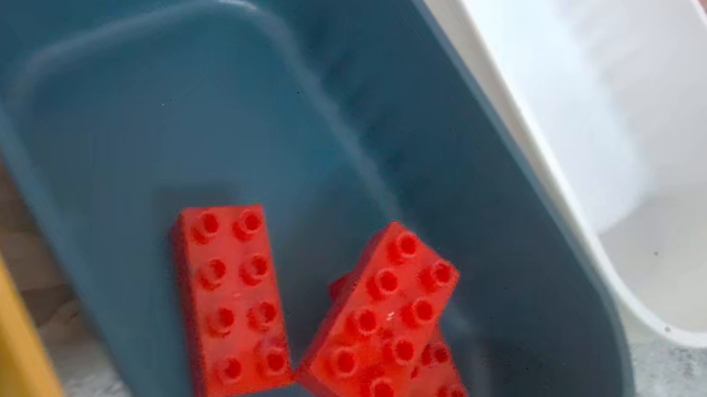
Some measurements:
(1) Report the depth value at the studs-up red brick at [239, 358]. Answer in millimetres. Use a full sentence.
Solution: In camera coordinates, the studs-up red brick at [239, 358] has a depth of 209 mm.
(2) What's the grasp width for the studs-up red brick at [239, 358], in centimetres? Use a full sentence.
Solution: The true width of the studs-up red brick at [239, 358] is 3.5 cm.
